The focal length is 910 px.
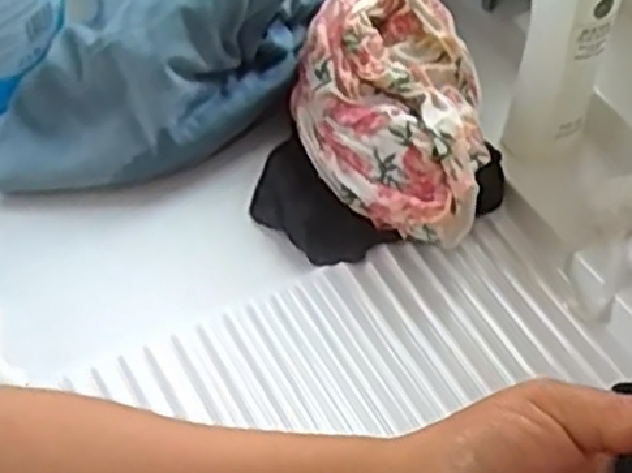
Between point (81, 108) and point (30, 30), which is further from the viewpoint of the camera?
point (30, 30)

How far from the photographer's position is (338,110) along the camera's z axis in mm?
622

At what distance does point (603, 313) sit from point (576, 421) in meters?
0.324

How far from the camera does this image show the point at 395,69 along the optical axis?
61.7cm

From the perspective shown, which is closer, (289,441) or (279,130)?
(289,441)

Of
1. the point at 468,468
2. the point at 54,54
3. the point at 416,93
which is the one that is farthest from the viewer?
the point at 54,54

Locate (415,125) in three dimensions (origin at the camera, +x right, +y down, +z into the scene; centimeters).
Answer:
(6.4, -7.2, 58.9)

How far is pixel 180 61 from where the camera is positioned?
2.069 feet

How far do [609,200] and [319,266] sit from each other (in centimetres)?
19.8

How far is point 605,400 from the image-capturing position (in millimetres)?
289

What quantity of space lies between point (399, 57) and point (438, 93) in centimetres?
5.2

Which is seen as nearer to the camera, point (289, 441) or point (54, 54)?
point (289, 441)

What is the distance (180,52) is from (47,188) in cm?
13.7

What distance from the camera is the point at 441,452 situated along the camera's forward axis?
0.301 meters

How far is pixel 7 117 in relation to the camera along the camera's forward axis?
712mm

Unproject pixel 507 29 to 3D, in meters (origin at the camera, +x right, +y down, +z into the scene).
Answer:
(0.156, -0.170, 0.735)

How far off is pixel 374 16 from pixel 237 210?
17.1cm

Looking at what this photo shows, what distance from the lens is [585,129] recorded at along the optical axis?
682 mm

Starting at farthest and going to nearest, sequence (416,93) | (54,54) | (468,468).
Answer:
(54,54)
(416,93)
(468,468)

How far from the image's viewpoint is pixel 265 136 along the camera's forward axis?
2.300 feet

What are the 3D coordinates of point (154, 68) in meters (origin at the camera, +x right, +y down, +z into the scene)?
(-0.108, -0.114, 0.634)

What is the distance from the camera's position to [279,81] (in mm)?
687

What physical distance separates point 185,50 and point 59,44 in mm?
114
